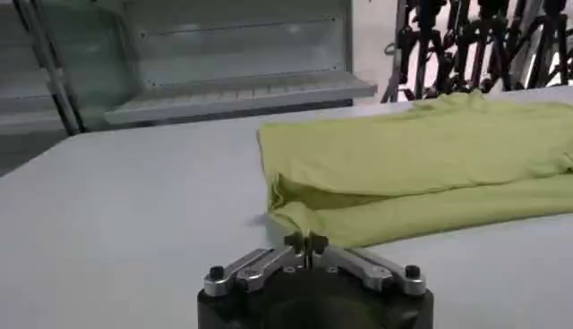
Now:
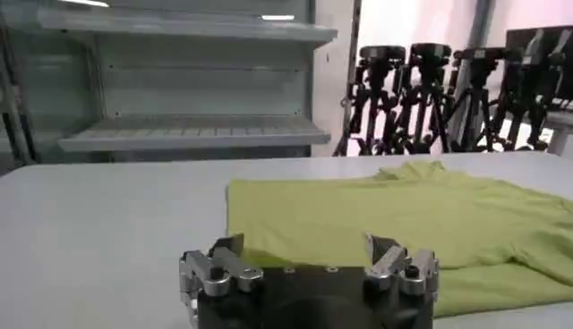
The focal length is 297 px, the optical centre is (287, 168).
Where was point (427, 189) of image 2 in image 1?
[512, 128]
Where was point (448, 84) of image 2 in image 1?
[513, 15]
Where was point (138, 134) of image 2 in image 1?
[176, 102]
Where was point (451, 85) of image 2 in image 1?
[517, 16]
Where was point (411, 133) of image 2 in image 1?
[467, 78]
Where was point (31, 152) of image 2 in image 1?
[81, 127]
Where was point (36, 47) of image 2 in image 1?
[70, 20]
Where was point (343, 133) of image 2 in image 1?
[391, 82]
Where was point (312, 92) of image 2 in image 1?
[351, 42]
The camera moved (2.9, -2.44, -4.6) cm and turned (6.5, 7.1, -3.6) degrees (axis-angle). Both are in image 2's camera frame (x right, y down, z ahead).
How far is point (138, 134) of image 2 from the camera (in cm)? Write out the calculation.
Match in image 1: (176, 102)
Lens distortion: small
Corrected for the turn = (176, 102) rotated by (-6.5, -7.1, 3.6) degrees = (138, 126)
Parallax in y = 126 - 134 = -8 px, too small to triangulate
Depth by eye ≈ 103.1 cm
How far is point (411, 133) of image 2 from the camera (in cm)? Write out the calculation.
Match in image 1: (467, 78)
Lens distortion: small
Corrected for the turn = (467, 78) rotated by (-6.5, -7.1, 3.6) degrees = (420, 127)
Parallax in x = 420 - 411 = 9 px, too small to triangulate
Depth by eye ≈ 137.4 cm
